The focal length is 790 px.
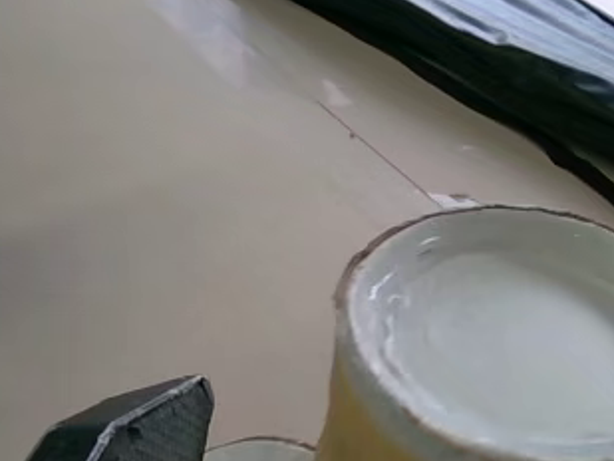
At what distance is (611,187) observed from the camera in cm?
41.3

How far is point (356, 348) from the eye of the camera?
0.323ft

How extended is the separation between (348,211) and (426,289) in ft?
0.96

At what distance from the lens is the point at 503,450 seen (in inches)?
3.31

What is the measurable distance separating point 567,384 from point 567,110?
35.6cm

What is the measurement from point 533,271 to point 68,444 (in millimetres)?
67

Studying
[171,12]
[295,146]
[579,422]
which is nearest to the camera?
[579,422]

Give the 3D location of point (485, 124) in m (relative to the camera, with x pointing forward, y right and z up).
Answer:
(0.469, 0.108, 0.064)

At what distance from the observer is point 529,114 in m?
0.44

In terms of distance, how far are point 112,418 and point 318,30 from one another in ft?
1.67

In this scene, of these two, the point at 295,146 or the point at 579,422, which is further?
the point at 295,146

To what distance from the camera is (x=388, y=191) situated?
0.41 metres

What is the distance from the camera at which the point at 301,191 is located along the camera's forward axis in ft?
1.36

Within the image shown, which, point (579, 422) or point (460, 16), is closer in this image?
point (579, 422)

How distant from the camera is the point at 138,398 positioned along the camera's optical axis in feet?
0.29

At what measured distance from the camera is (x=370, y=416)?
3.73 inches

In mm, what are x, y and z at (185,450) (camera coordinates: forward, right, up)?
(92, -14, -26)

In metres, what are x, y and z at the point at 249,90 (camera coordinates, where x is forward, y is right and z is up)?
(0.497, -0.033, 0.084)

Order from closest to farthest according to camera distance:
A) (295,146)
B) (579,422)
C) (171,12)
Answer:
(579,422) → (295,146) → (171,12)

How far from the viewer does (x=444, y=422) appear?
3.46 inches
